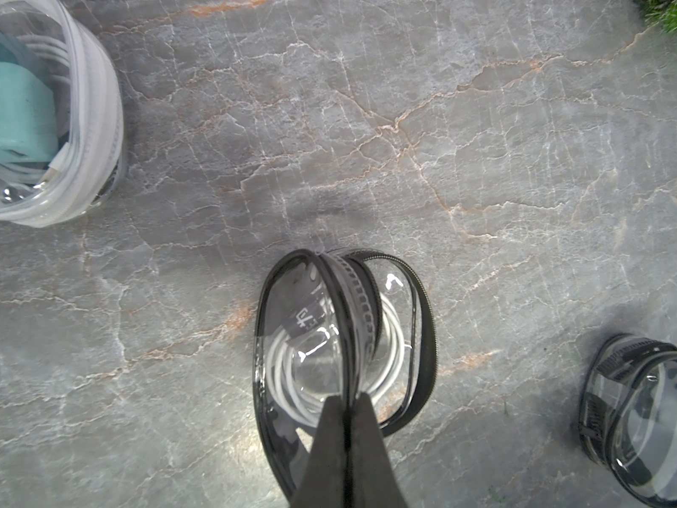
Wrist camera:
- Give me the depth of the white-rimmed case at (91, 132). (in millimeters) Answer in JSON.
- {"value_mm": 131}
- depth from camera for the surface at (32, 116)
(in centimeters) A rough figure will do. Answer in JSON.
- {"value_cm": 13}
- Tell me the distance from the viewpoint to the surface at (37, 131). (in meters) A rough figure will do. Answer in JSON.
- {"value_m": 0.13}
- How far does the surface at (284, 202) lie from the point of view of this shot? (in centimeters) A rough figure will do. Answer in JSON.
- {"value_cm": 18}
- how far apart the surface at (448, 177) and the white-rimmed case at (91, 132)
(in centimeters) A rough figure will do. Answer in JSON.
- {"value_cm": 20}
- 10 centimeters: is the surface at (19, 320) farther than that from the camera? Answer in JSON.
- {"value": true}
